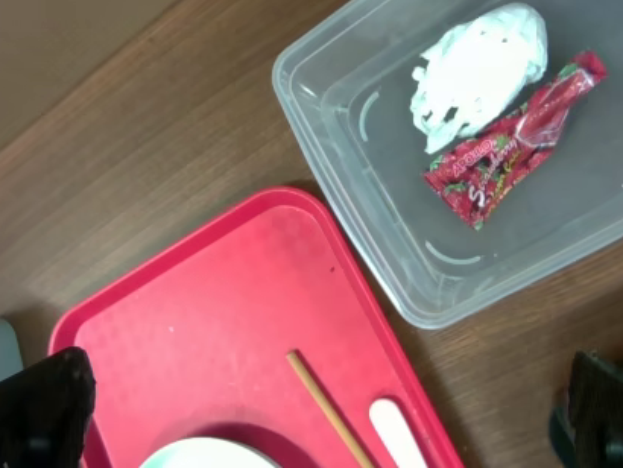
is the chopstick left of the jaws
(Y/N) Y
